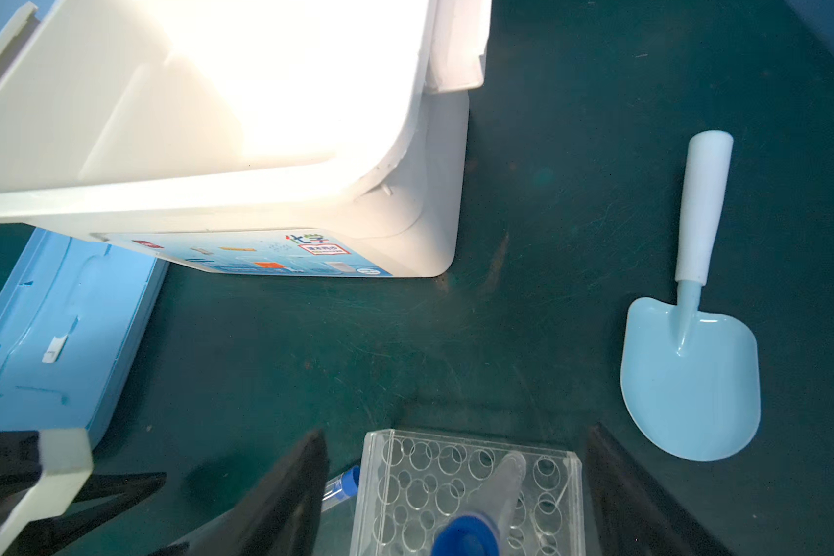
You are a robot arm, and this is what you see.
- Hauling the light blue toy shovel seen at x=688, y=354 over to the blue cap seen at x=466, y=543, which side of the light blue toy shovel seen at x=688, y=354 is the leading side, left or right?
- Left
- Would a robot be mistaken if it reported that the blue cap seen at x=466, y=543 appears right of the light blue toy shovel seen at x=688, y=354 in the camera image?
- Yes
